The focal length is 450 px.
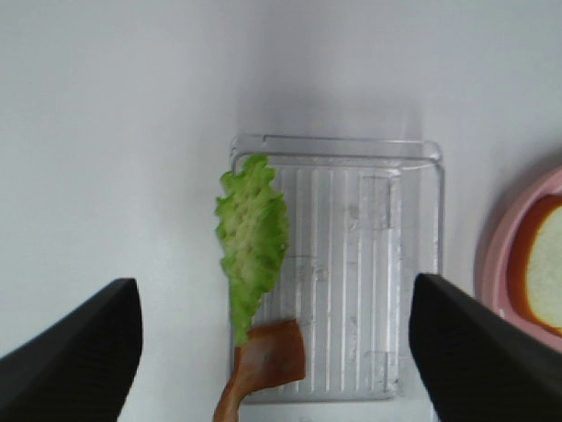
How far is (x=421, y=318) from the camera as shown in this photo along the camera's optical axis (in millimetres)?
115

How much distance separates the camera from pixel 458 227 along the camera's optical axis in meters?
0.34

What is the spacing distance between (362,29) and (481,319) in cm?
27.3

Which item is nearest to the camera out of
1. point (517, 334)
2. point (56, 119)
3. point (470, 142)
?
point (517, 334)

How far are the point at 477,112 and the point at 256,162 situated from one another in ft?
0.59

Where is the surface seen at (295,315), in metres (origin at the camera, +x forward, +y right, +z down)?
(0.329, 0.010, 0.075)

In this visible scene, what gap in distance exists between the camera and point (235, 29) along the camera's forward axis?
12.18 inches

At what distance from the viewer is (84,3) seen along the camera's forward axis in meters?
0.29

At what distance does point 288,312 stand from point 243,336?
6.7 centimetres

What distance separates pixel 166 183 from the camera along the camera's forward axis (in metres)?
0.31

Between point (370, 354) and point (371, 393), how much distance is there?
2.8 cm

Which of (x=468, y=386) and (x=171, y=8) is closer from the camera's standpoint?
(x=468, y=386)

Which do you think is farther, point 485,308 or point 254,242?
point 254,242

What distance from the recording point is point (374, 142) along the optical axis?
328 millimetres

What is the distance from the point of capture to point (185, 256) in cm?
31.5

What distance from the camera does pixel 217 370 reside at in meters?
0.33

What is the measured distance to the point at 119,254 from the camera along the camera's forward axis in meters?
0.31

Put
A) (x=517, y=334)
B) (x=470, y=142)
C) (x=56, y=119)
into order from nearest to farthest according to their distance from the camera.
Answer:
(x=517, y=334)
(x=56, y=119)
(x=470, y=142)

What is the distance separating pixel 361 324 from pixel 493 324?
0.25 meters

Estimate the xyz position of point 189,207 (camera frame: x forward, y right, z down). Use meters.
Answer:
(0.313, -0.063, -0.003)

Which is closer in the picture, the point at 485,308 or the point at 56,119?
the point at 485,308

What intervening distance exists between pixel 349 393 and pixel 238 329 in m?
0.12

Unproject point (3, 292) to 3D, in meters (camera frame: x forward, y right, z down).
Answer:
(0.301, -0.182, 0.053)
